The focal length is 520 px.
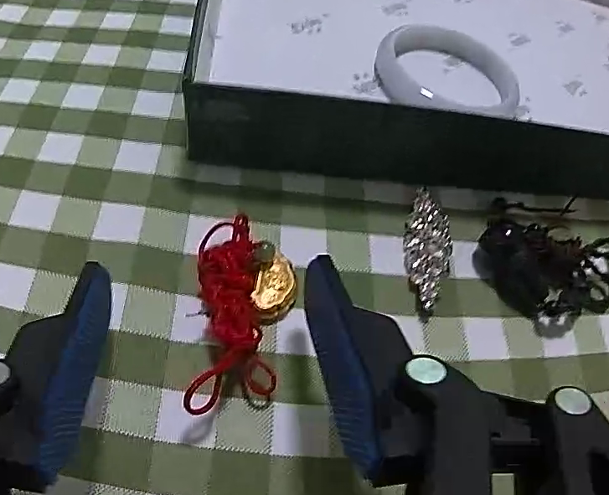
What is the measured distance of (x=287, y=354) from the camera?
14.0 centimetres

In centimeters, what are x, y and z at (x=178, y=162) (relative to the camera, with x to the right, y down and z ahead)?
(-4.3, -2.9, 17.0)

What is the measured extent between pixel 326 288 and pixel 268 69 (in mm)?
128

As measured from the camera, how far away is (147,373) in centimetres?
12.9

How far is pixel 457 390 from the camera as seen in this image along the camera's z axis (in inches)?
3.16

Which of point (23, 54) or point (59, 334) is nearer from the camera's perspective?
point (59, 334)

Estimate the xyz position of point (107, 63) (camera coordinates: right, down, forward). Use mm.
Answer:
(-82, -76, 194)

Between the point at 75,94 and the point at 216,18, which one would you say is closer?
the point at 75,94

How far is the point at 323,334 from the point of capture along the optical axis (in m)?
0.107

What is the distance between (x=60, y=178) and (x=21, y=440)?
0.114m

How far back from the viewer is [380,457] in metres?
0.073

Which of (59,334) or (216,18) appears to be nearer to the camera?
(59,334)

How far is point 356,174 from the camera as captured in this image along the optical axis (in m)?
0.178

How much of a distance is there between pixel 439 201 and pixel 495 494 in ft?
0.335

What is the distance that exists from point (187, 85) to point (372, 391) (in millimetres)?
103

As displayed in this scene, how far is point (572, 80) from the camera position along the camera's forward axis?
246 mm

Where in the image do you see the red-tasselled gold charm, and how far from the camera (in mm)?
(262,294), 143 mm

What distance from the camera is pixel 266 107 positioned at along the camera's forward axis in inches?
5.89
